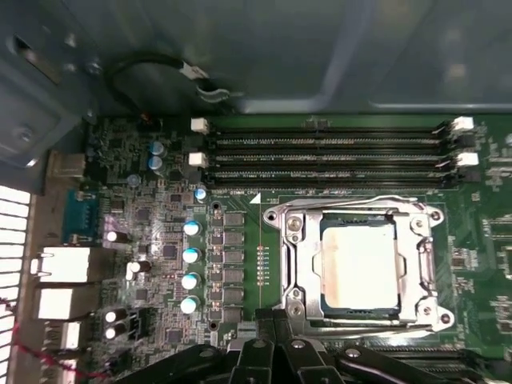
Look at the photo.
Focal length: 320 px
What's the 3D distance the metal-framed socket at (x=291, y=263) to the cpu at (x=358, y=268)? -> roughly 3.6 cm
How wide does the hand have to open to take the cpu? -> roughly 3.9 cm
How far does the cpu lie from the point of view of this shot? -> roughly 16.9 cm
